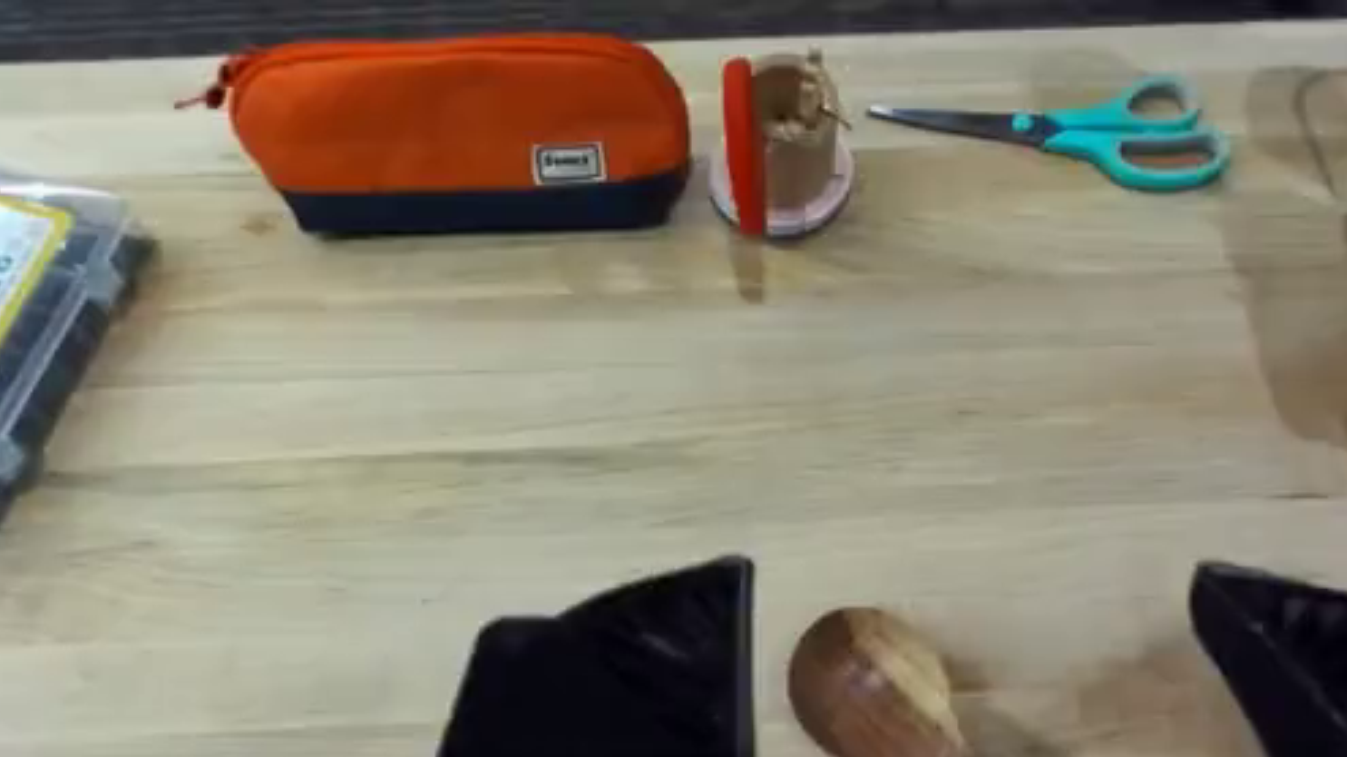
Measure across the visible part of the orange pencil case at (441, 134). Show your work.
Physical span ~ 22.9 cm
Edges: (241, 138), (687, 130)
Span in the image = sqrt((687 - 241)**2 + (138 - 130)**2) = 446 px
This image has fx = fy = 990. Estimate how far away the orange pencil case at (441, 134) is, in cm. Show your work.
Depth = focal length * physical span / span in the image = 990 * 22.9 / 446 = 50.8 cm
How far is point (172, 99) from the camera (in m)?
0.591
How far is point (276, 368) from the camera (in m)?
0.529
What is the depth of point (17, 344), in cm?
49.3
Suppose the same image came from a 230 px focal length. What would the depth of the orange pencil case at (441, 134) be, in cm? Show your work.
Depth = focal length * physical span / span in the image = 230 * 22.9 / 446 = 11.8 cm
